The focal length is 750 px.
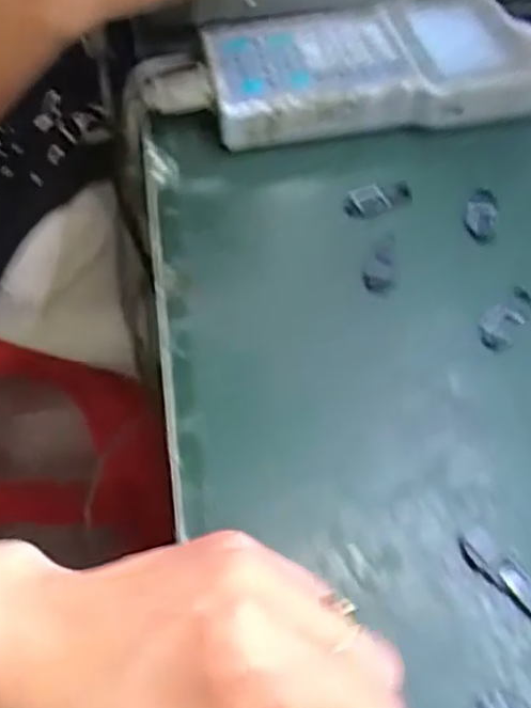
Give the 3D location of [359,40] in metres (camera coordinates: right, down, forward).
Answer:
(0.060, -0.202, 0.474)

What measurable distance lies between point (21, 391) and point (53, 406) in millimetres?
57

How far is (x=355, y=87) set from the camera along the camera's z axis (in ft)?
1.474

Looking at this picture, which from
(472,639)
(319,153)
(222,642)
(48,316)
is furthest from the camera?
(48,316)

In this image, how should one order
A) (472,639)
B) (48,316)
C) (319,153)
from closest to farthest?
1. (472,639)
2. (319,153)
3. (48,316)

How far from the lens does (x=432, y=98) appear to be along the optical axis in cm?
45.1

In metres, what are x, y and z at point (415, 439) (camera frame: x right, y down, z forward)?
(0.064, 0.037, 0.327)

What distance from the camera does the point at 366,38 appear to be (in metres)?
0.476

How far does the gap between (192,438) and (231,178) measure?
0.585 feet

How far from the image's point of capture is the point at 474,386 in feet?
1.148

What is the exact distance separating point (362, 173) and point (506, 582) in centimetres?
24.6

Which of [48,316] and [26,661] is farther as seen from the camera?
[48,316]

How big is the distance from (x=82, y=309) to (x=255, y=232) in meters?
0.282

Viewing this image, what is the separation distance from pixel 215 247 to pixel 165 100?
117 millimetres

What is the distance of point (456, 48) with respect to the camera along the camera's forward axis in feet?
1.529

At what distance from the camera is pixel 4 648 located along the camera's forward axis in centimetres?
20.8

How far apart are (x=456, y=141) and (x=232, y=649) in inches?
13.99

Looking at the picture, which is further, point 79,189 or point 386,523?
point 79,189

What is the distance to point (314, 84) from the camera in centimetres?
45.7

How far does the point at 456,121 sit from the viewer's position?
17.90 inches

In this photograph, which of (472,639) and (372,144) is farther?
(372,144)

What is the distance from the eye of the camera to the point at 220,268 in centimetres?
39.9

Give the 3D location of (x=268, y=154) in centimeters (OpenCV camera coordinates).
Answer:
(0.2, -12.2, 45.0)
